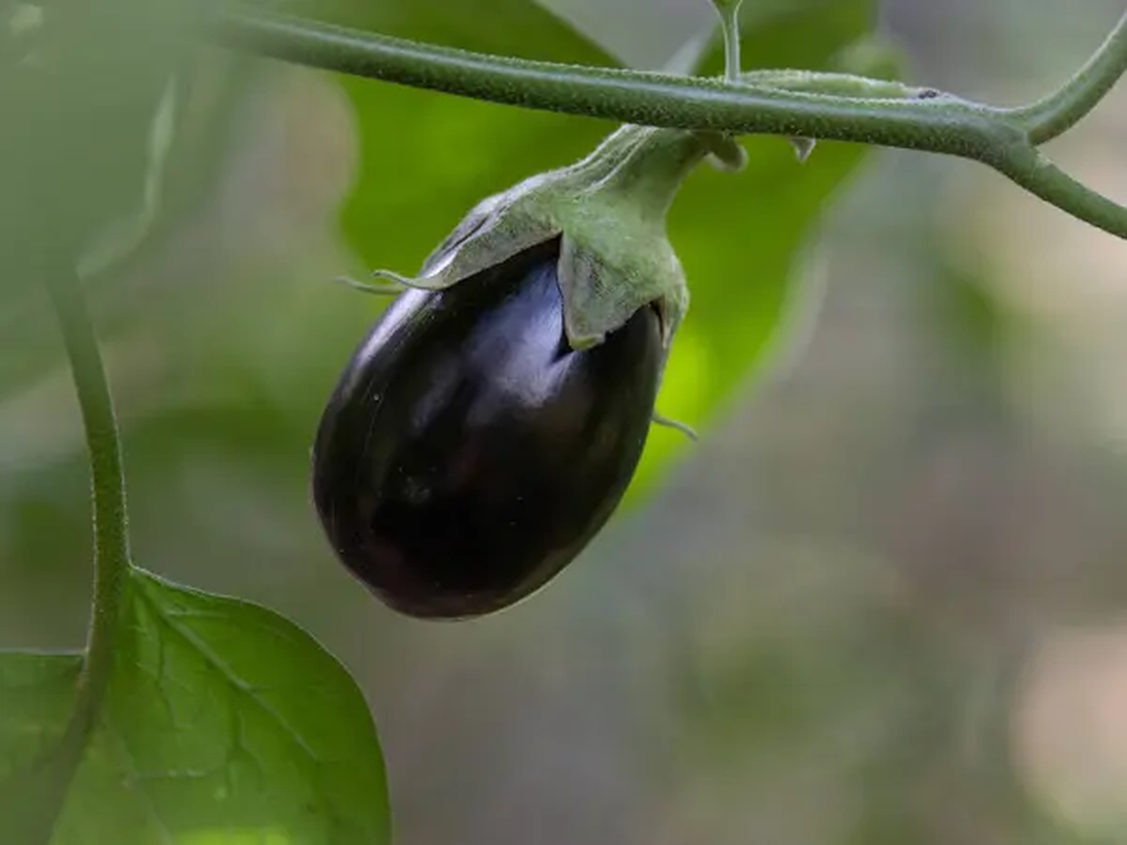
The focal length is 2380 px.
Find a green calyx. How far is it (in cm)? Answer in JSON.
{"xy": [590, 231], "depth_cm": 60.5}
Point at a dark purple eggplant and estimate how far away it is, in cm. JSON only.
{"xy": [481, 440], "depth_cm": 57.7}
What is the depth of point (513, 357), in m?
0.580
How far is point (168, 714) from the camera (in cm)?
59.5
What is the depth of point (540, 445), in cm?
57.9
